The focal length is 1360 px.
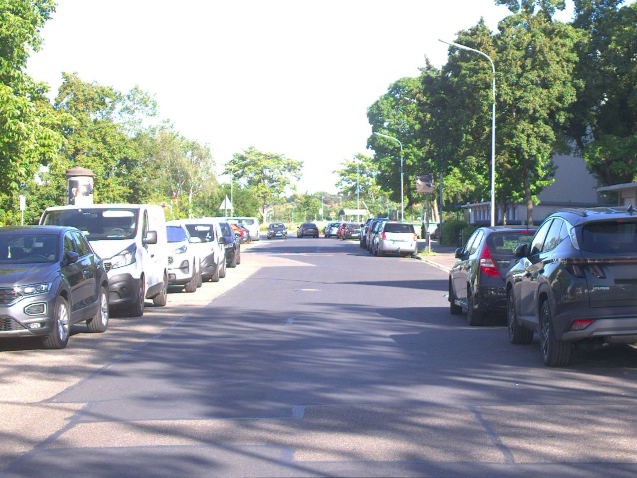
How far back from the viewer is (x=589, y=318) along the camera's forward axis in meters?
13.5

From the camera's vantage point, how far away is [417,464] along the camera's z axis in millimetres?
8881

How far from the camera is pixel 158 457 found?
920cm

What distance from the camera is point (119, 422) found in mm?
10816

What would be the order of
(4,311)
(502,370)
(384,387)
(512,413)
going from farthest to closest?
(4,311) > (502,370) > (384,387) > (512,413)

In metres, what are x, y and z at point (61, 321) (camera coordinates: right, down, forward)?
(-3.09, 0.98, 16.43)

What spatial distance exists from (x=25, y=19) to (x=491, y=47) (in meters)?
32.4

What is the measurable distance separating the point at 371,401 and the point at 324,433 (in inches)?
77.0

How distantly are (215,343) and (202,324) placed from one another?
10.6 ft

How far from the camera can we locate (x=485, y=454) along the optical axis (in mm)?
9150

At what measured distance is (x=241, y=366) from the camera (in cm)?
1511

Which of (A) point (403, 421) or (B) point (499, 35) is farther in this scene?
(B) point (499, 35)

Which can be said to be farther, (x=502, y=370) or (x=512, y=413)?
(x=502, y=370)

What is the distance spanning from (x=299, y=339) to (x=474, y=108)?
139 feet

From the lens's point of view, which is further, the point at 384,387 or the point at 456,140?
the point at 456,140

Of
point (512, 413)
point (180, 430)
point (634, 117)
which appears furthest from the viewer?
point (634, 117)

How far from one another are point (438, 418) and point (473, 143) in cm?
4886

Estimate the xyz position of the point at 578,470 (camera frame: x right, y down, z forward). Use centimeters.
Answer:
(164, 145, 858)

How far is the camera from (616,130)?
214ft

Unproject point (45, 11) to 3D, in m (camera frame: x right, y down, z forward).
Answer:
(-5.87, -4.85, 29.38)

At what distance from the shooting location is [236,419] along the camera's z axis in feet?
35.8

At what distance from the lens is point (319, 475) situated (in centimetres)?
842

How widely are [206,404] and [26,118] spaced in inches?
660
